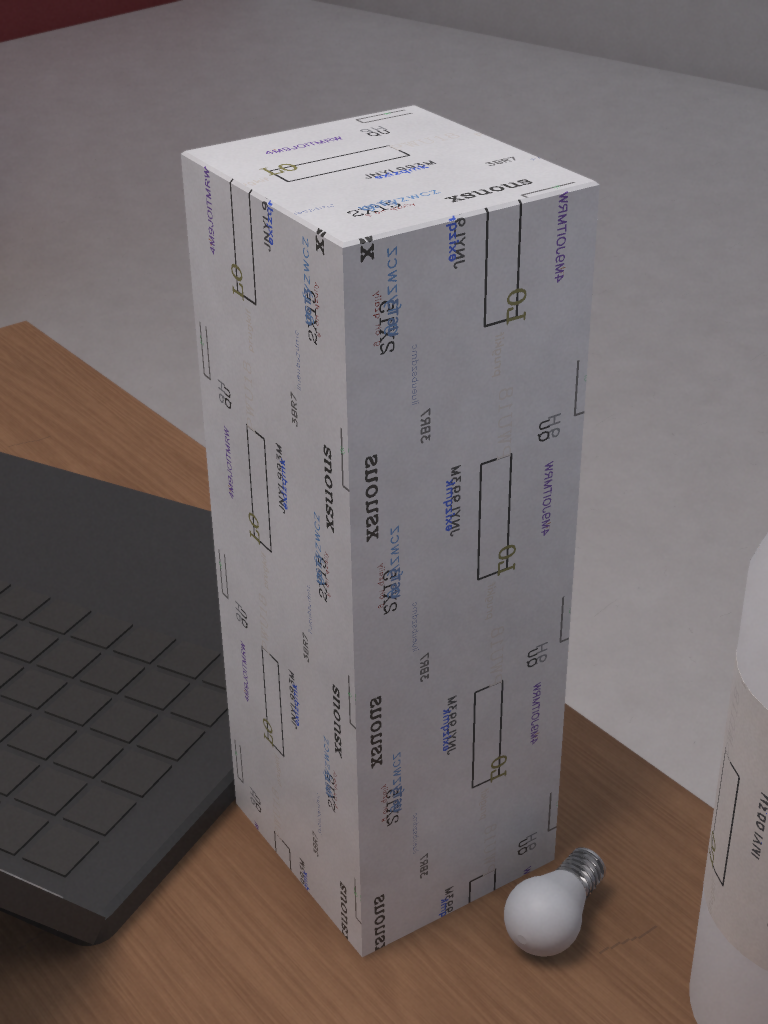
- the spot at pixel (151, 538) camera depth: 58.6 centimetres
- distance from camera to the box seen at (393, 497): 34.5 centimetres
- the bulb seen at (553, 904) observed depth: 40.7 centimetres
- distance camera to the spot at pixel (12, 570): 56.8 centimetres
- depth of the spot at pixel (568, 546): 38.7 centimetres
- dist the box seen at (393, 497) to the spot at pixel (522, 976): 15.3 centimetres
- depth to the spot at pixel (25, 285): 258.9 centimetres
- the spot at pixel (522, 976)/the spot at pixel (435, 351) closer to camera: the spot at pixel (435, 351)
